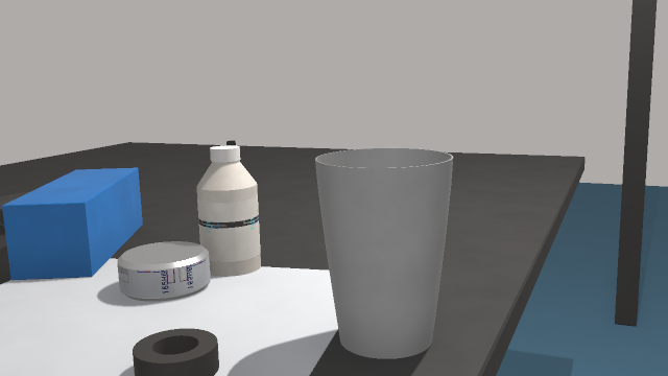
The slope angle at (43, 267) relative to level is 90°.
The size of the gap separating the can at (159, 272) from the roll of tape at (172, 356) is 11 cm.
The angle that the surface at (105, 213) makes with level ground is 90°.
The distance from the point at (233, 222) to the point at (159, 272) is 9 cm.
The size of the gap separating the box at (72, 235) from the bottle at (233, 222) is 11 cm.
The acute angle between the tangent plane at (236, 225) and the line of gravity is 0°.
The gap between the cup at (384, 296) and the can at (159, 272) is 16 cm.
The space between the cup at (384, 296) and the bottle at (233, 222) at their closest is 17 cm.
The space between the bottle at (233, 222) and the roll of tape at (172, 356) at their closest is 18 cm.
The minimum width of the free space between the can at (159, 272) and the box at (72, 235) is 5 cm.
